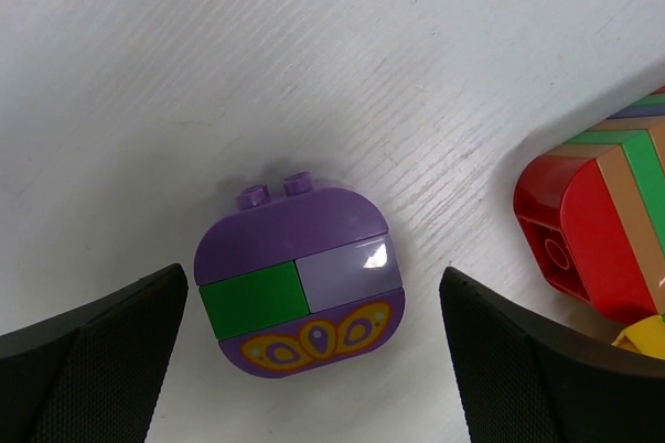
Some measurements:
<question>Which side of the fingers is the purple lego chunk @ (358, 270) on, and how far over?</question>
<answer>Right by 1.6 centimeters</answer>
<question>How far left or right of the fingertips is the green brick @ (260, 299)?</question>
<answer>Left by 1.6 centimeters</answer>
